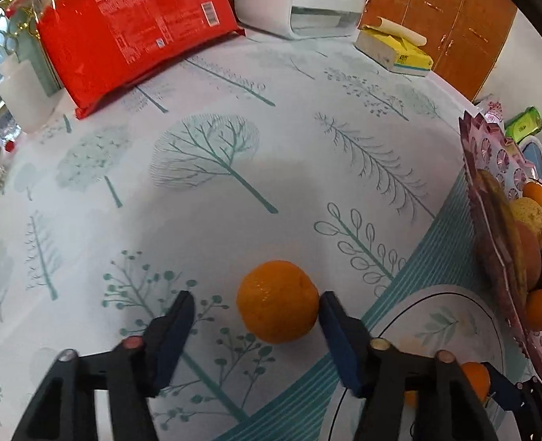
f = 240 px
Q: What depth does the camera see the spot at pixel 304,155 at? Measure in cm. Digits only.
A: 18.9
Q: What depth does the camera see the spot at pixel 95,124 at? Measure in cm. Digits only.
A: 19.4
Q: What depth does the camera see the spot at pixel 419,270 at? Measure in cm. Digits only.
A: 15.1
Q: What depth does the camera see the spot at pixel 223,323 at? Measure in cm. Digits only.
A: 12.2
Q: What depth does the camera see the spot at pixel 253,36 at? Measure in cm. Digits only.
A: 33.2
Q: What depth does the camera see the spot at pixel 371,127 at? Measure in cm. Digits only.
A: 22.3
